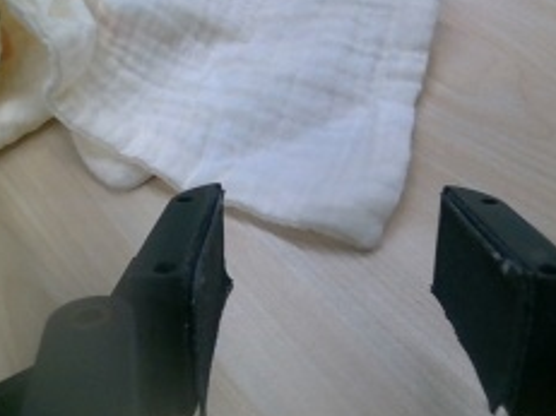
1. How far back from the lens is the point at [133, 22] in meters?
Approx. 0.213 m
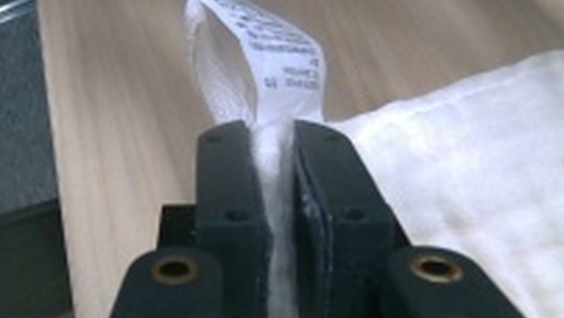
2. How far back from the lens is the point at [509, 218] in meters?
Approx. 0.141 m
